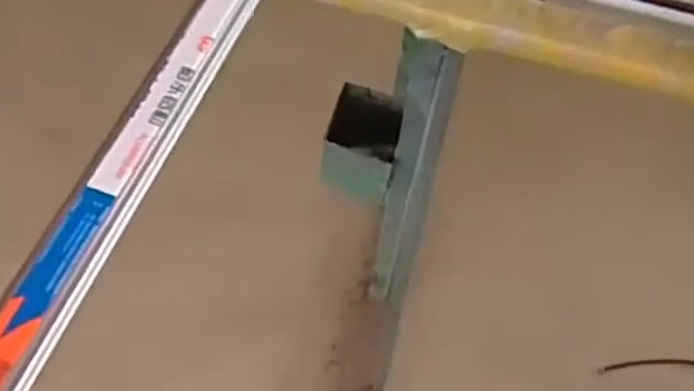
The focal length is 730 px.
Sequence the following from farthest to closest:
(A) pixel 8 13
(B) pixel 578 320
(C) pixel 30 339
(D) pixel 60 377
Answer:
(A) pixel 8 13 → (B) pixel 578 320 → (D) pixel 60 377 → (C) pixel 30 339

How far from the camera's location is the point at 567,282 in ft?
4.98

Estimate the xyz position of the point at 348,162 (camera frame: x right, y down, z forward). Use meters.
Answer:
(0.003, -0.046, 1.024)

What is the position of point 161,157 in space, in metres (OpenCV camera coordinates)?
(-0.149, -0.031, 0.589)

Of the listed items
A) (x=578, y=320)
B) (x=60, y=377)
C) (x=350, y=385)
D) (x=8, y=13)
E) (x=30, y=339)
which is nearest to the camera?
(x=30, y=339)

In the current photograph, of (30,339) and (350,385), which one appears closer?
(30,339)

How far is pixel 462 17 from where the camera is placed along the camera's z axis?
29.23 inches

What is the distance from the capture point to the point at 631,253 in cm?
145.1

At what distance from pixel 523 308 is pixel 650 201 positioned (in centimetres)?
34.6

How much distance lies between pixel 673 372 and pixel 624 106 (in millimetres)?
515

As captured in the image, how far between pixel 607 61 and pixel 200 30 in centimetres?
38.0

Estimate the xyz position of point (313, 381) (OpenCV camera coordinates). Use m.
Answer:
(-0.062, 0.347, 1.376)

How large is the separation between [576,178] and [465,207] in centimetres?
23.5

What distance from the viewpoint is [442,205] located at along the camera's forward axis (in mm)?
1560

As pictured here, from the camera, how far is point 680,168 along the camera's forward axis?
135.0 cm

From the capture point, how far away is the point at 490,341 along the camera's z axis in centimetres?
158.2

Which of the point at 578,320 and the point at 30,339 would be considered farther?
the point at 578,320

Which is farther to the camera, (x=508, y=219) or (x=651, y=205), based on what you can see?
(x=508, y=219)

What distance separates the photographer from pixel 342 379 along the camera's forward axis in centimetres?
138.5

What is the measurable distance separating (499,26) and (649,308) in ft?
3.01

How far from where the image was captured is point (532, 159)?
4.936ft

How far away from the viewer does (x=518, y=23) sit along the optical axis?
0.72 m

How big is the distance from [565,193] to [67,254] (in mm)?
1186
